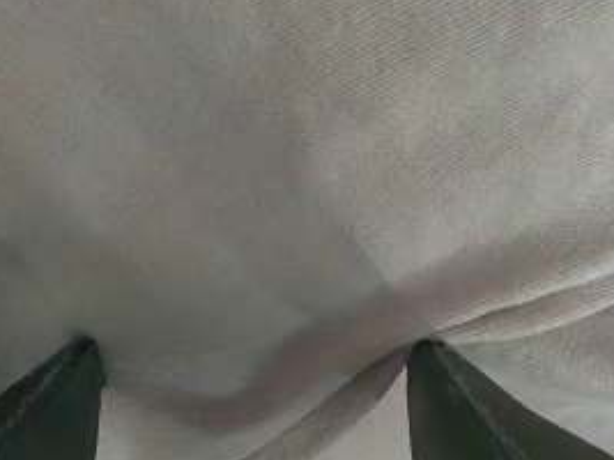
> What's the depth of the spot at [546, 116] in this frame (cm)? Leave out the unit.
13
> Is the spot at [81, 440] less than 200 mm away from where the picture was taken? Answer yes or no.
yes
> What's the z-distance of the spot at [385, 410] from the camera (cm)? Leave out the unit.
16
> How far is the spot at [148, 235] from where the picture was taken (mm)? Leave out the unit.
138
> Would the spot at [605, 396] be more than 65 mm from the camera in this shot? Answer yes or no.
yes
